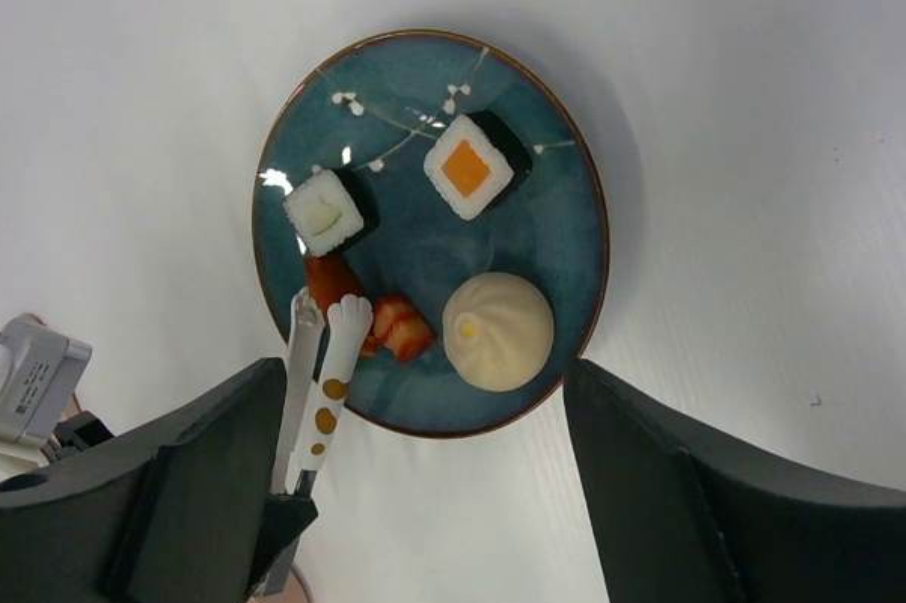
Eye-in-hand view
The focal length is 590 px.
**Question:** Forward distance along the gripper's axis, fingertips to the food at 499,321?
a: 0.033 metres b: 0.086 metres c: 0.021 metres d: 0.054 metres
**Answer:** b

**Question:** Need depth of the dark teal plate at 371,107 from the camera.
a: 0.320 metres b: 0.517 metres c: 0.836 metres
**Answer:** a

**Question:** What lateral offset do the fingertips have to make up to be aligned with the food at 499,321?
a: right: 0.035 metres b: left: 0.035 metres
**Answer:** a

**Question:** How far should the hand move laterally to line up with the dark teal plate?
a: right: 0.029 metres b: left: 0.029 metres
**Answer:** b

